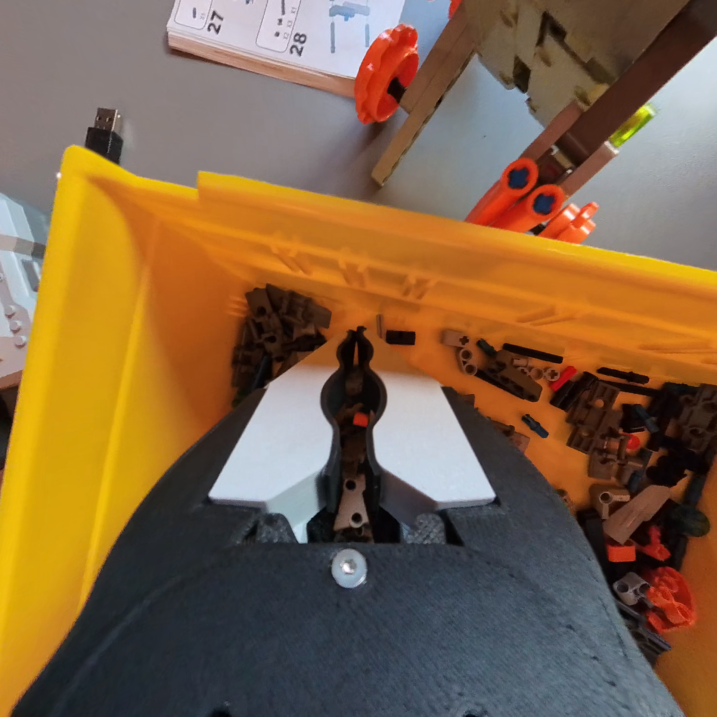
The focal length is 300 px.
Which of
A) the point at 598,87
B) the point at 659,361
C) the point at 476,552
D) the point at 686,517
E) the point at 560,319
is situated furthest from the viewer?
the point at 686,517

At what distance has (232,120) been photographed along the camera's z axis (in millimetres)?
175

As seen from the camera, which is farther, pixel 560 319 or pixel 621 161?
pixel 621 161

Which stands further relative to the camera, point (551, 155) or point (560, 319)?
point (560, 319)

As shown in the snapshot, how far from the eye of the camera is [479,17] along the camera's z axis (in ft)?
0.333

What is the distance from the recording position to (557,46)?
0.078 meters

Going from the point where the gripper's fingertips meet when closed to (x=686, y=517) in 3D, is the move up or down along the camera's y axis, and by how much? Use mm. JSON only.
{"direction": "down", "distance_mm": 98}

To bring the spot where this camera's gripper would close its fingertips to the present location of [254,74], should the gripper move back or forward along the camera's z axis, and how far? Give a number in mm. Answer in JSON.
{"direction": "forward", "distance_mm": 20}

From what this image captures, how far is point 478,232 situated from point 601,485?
0.565 ft

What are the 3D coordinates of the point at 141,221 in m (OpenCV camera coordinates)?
(-0.069, -0.043, 0.095)

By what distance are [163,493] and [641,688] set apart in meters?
0.087

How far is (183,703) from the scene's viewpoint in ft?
0.124

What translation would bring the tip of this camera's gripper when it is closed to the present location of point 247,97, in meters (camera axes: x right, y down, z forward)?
(-0.063, -0.136, 0.021)

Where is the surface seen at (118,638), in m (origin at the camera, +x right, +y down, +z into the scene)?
(-0.034, 0.040, 0.043)

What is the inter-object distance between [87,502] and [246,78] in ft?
0.732

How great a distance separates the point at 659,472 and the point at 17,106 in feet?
1.399

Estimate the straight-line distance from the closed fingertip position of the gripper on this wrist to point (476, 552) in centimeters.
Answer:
11.2

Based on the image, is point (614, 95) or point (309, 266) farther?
point (309, 266)

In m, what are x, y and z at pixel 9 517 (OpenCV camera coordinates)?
(-0.095, 0.043, 0.082)

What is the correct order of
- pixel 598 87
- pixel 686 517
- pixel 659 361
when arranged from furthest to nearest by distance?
1. pixel 686 517
2. pixel 659 361
3. pixel 598 87

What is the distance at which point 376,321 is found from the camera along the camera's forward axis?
0.169m

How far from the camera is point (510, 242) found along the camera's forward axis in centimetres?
7.0

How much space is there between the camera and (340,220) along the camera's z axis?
0.075 m

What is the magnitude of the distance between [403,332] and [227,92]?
0.173 meters

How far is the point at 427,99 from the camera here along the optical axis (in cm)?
14.3

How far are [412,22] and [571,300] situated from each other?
0.187 metres

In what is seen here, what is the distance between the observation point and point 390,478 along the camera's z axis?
0.069m
